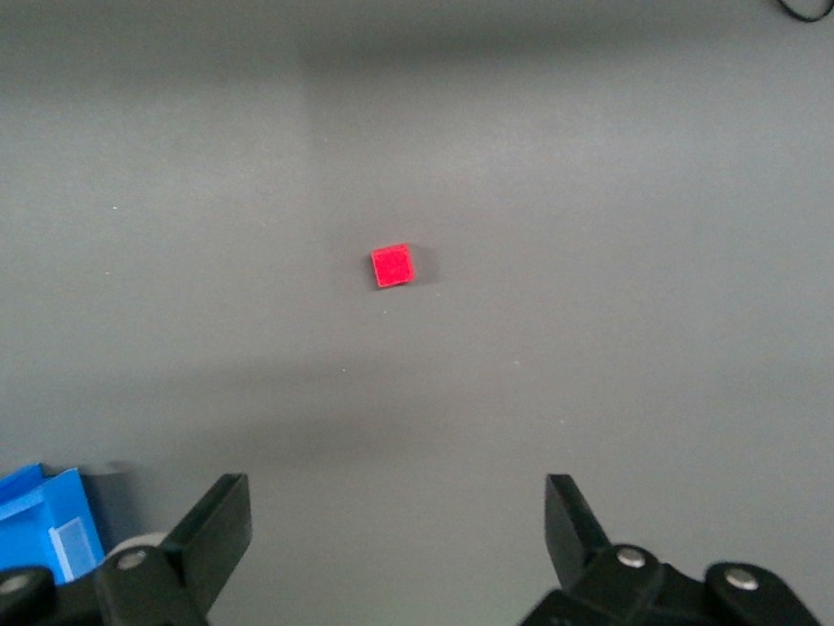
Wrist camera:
| width across the red cube | 3.9 cm |
| est. distance the blue bin seen at (39, 523) to the red cube seen at (392, 266) | 45.4 cm |
| the red cube observed depth | 51.6 cm |
